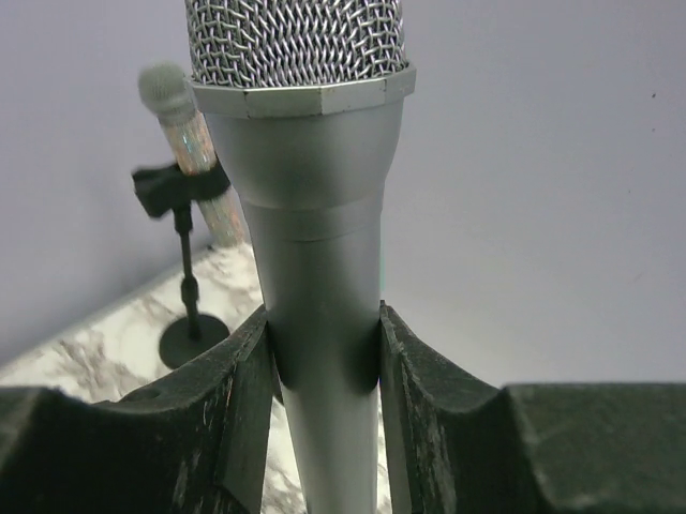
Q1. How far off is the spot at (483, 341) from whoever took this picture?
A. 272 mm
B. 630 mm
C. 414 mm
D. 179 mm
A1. B

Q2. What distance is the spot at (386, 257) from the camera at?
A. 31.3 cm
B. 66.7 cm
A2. B

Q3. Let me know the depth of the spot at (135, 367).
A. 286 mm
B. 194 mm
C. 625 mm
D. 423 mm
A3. C

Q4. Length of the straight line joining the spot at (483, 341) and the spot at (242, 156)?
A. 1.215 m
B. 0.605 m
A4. B

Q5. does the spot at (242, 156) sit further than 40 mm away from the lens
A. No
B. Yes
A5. B

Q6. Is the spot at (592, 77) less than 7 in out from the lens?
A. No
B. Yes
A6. A

